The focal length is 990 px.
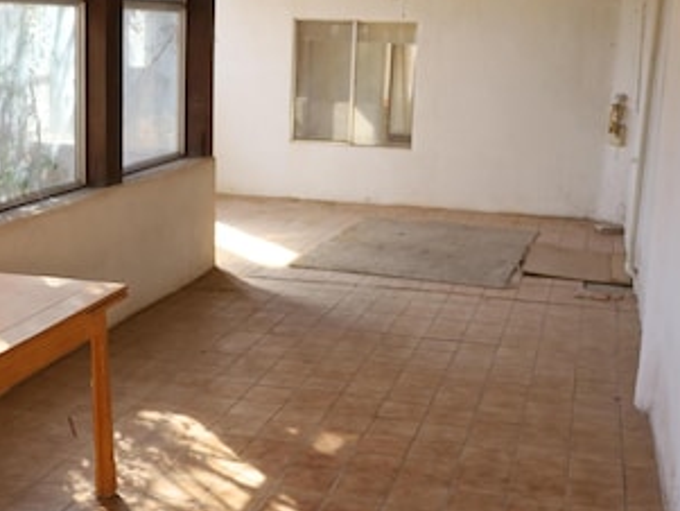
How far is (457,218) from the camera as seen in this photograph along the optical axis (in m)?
9.21

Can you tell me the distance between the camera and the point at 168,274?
623 cm

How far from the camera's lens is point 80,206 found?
5095mm

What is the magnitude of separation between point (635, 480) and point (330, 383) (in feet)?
4.98

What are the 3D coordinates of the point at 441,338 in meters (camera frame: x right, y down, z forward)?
(0.57, 0.46, 5.58)

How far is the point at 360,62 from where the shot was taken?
380 inches

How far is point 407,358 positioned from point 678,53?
206cm

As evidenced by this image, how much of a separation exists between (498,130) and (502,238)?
152cm

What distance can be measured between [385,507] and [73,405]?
5.26 ft

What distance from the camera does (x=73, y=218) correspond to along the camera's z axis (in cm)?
503

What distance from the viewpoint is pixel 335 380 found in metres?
4.83

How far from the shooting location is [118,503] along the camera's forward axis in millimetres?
3571

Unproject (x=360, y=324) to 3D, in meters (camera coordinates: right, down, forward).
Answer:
(0.12, 0.39, 5.78)

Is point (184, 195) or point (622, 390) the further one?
point (184, 195)

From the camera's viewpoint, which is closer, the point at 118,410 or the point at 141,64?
the point at 118,410

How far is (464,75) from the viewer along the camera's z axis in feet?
30.6

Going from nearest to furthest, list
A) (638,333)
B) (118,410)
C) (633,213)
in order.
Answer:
(118,410) → (638,333) → (633,213)

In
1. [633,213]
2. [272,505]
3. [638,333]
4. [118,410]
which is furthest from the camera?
[633,213]

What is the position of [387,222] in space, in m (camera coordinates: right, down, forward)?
(0.42, -0.30, 8.82)

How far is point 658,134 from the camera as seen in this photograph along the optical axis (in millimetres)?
5044

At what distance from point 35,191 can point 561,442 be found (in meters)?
2.86

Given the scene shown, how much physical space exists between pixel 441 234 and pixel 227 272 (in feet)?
7.33

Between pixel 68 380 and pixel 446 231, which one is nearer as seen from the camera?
pixel 68 380
